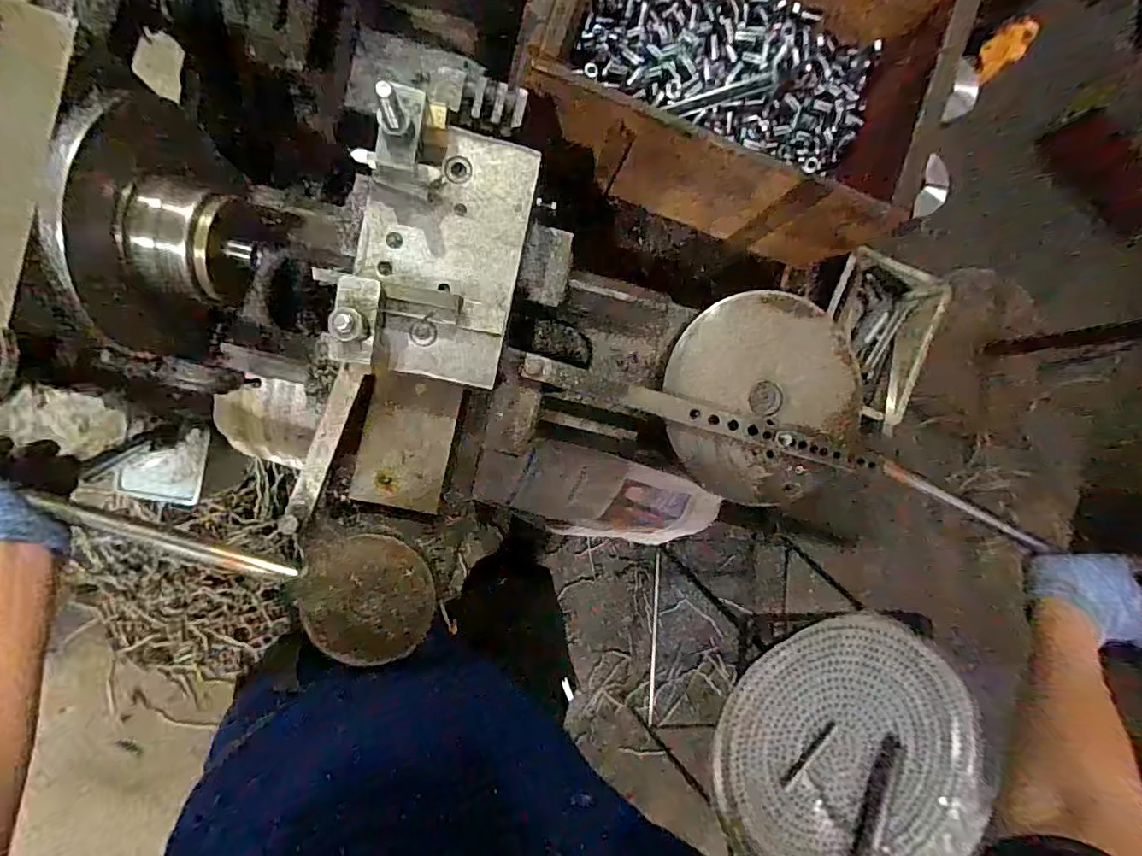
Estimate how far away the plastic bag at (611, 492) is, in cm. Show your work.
Edge pixels: (478, 461), (713, 523)
True size ≈ 27.9 cm
Size in the image = √((713 - 478)² + (523 - 461)²) = 243 px
Focal length ≈ 520 px
Distance from the camera = focal length × true size / size in the image = 520 × 27.9 / 243 = 59.7 cm
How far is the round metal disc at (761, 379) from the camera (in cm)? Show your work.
Edge pixels: (763, 289), (761, 507)
True size ≈ 19.4 cm
Size in the image = √((763 - 761)² + (507 - 289)²) = 218 px
Distance from the camera = focal length × true size / size in the image = 520 × 19.4 / 218 = 46.3 cm
